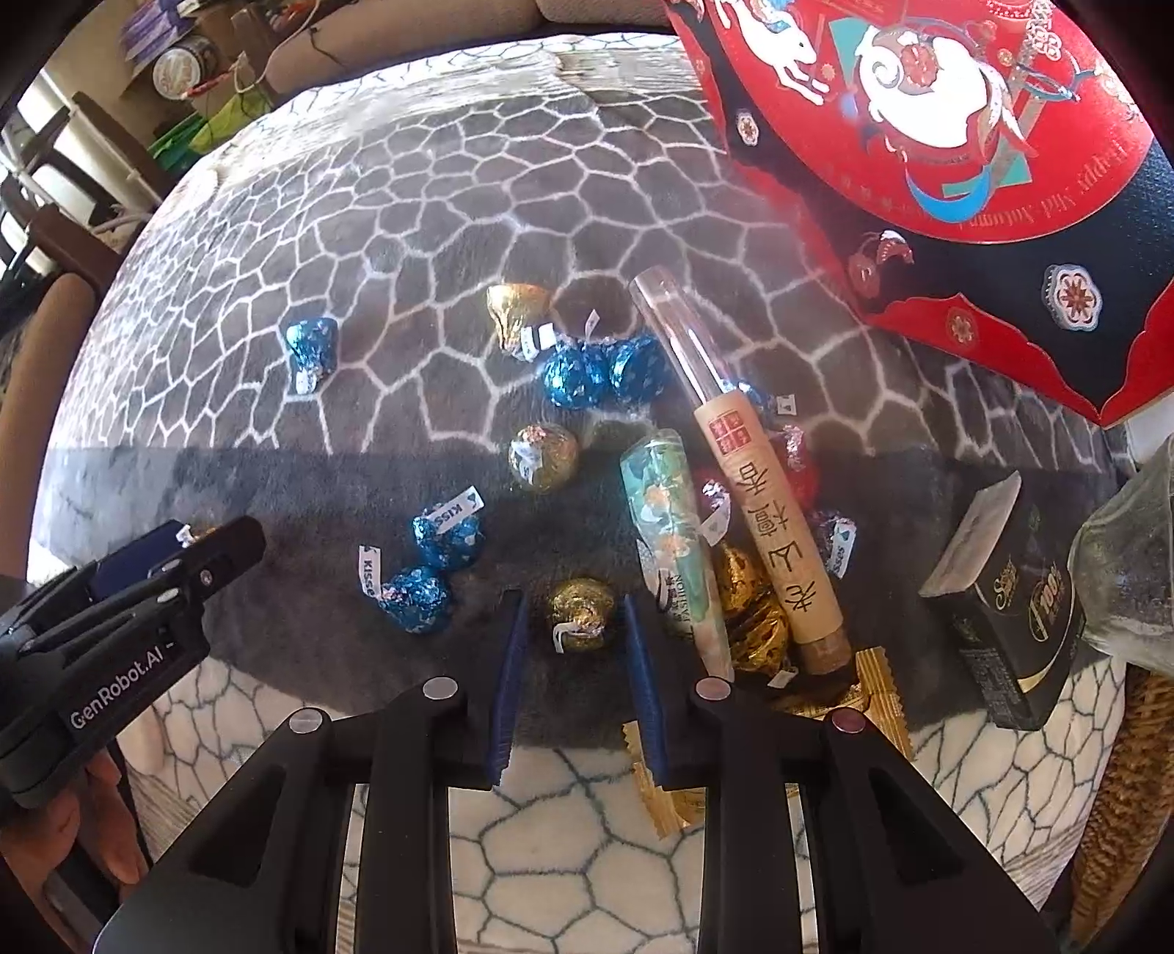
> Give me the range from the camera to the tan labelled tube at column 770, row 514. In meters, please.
0.108m
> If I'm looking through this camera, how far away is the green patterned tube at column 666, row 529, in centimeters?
11.3cm
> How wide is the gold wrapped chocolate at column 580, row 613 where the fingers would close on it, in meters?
0.018m
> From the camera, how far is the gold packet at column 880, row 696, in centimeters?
9.1cm
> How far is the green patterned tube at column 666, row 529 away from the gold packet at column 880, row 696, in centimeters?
7.7cm
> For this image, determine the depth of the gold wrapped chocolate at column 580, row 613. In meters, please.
0.117m
